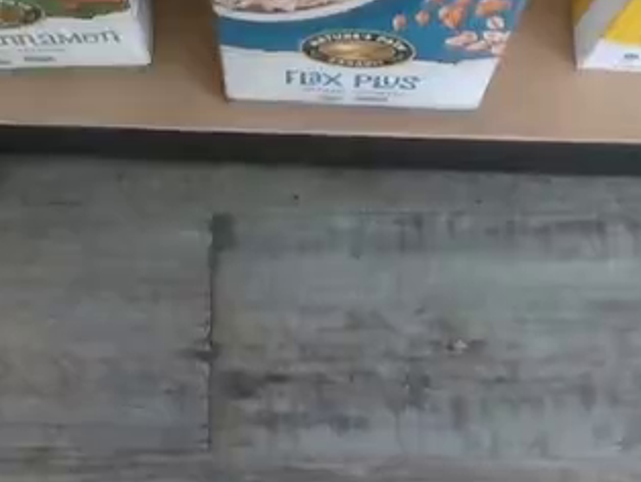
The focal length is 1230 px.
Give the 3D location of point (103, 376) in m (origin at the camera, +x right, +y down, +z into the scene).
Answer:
(-0.120, 0.075, 0.670)

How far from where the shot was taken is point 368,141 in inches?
24.85

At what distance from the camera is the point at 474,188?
68.9 cm

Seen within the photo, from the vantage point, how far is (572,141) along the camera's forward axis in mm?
620

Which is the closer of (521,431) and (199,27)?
(199,27)

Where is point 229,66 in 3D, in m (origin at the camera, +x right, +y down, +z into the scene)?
(-0.042, -0.080, 0.562)

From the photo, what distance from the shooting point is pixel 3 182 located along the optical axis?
0.690 m

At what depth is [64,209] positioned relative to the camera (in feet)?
2.254

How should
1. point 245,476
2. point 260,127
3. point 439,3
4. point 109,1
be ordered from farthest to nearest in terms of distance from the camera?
point 245,476 → point 260,127 → point 109,1 → point 439,3

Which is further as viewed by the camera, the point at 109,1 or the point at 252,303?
the point at 252,303

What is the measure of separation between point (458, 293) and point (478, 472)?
0.319 ft

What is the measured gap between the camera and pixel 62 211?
27.05 inches

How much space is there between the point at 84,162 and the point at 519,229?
24.6 cm

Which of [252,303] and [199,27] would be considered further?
[252,303]

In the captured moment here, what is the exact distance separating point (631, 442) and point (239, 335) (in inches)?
8.54

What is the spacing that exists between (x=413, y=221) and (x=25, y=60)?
228mm

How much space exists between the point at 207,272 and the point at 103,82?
0.125 m

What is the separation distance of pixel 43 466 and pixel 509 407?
0.834 feet

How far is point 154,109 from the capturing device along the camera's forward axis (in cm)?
61.6

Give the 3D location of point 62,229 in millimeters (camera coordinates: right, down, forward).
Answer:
(-145, -6, 685)

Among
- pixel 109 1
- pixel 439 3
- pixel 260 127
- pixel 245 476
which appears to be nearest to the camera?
pixel 439 3

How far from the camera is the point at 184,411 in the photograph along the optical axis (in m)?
0.666

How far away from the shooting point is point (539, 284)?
679 millimetres
